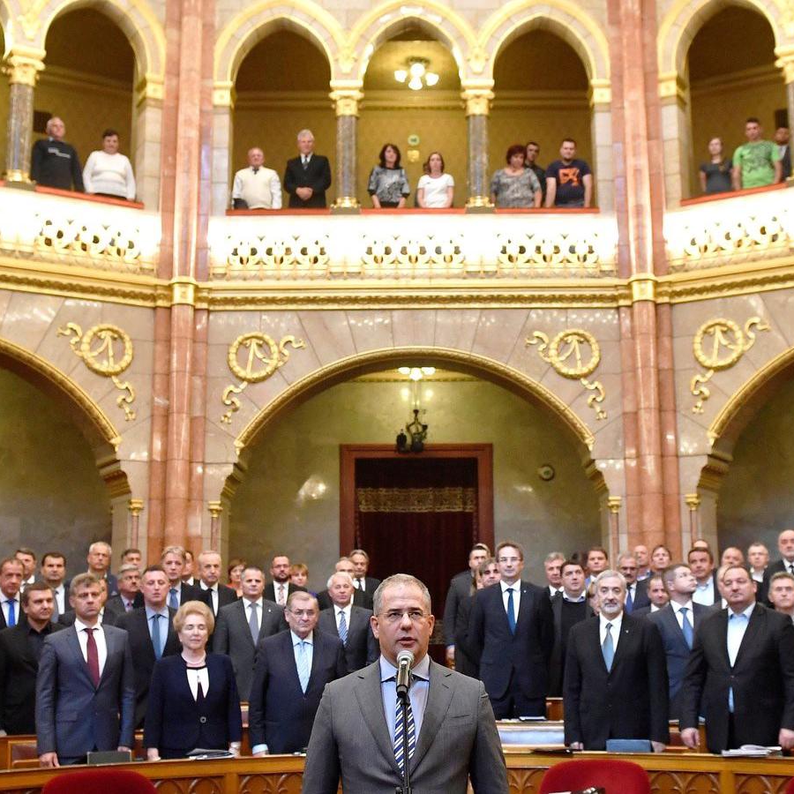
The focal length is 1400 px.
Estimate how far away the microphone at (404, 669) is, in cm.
310.0
